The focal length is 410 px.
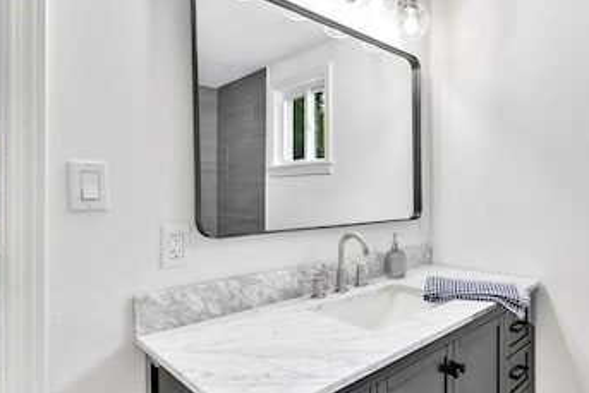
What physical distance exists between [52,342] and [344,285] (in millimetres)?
874

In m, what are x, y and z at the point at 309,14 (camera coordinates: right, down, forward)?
(0.08, -0.67, 1.53)

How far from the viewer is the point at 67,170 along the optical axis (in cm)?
117

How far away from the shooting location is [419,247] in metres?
1.96

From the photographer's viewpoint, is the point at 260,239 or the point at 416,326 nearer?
the point at 416,326

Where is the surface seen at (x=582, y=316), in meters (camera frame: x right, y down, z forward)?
(1.15, 0.48, 1.38)

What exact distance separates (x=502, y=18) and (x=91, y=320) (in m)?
1.89

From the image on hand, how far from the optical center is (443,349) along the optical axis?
113 centimetres

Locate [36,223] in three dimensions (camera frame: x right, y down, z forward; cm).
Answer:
(-56, 7, 112)

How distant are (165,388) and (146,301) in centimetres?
23

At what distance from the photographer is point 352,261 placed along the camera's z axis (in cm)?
168

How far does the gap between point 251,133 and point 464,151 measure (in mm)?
1047

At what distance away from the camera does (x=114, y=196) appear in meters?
1.22

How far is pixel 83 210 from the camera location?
1178mm

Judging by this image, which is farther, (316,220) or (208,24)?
(316,220)

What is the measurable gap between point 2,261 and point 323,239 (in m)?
0.92

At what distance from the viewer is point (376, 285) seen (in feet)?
5.39

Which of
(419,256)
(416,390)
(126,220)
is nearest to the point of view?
(416,390)

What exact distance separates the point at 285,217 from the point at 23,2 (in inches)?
34.1

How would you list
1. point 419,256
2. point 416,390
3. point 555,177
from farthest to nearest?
point 419,256 → point 555,177 → point 416,390

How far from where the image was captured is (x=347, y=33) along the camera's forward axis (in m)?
1.65

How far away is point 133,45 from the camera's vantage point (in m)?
1.25

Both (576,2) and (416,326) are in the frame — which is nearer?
(416,326)
